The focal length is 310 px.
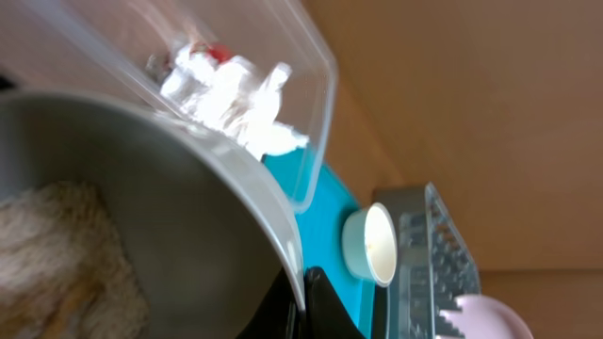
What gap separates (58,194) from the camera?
0.115 meters

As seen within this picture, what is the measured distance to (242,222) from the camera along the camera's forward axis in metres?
0.114

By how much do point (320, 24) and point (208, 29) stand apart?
11.65 inches

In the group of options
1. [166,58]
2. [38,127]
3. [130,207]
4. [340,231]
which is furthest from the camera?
[340,231]

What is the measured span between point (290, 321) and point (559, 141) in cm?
76.2

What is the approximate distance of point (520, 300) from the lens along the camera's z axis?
3.368 ft

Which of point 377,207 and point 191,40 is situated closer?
point 191,40

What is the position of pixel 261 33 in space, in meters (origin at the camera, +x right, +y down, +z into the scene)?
(-0.041, -0.136, 0.302)

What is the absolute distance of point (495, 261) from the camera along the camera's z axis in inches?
40.73

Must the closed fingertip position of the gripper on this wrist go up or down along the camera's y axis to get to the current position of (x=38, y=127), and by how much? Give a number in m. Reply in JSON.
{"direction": "up", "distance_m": 0.048}

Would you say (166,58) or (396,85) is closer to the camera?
(166,58)

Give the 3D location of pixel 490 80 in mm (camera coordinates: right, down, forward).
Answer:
(339, -162, 547)

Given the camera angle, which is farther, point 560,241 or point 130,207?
point 560,241

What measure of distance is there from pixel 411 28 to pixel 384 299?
0.450 m

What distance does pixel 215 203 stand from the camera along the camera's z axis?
0.117 m

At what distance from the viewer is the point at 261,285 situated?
121 mm

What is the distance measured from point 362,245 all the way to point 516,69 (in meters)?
0.411

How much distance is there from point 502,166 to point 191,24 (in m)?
0.705

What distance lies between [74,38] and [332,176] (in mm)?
333

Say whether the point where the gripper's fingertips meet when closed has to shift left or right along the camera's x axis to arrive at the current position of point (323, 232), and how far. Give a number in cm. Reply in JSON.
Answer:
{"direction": "right", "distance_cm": 3.0}

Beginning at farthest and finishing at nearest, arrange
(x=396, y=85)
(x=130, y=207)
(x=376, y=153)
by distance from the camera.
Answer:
(x=376, y=153)
(x=396, y=85)
(x=130, y=207)

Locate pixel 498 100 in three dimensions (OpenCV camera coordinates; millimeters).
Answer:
(371, -133, 574)

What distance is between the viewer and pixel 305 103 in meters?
0.310

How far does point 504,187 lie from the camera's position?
74.8cm

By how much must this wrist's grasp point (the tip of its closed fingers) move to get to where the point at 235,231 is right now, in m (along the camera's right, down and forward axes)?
(-0.025, -0.010, 0.023)

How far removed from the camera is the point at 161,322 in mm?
126

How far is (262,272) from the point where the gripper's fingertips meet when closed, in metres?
0.028
